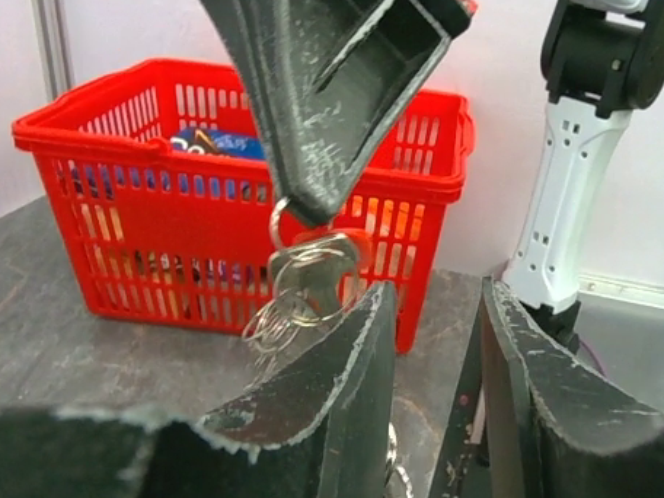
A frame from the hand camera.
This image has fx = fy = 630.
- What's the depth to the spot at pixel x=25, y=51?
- ~39.1 inches
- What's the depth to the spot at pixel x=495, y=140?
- ~33.5 inches
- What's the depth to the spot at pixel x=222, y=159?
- ~24.6 inches
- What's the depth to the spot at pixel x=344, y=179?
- ~6.7 inches
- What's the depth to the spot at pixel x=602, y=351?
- ~29.6 inches
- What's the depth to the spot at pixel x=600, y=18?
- ~18.4 inches
